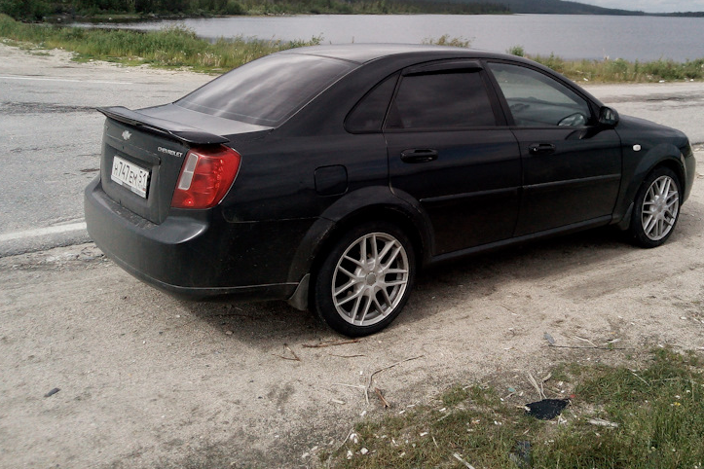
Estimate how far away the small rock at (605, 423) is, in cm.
291.3
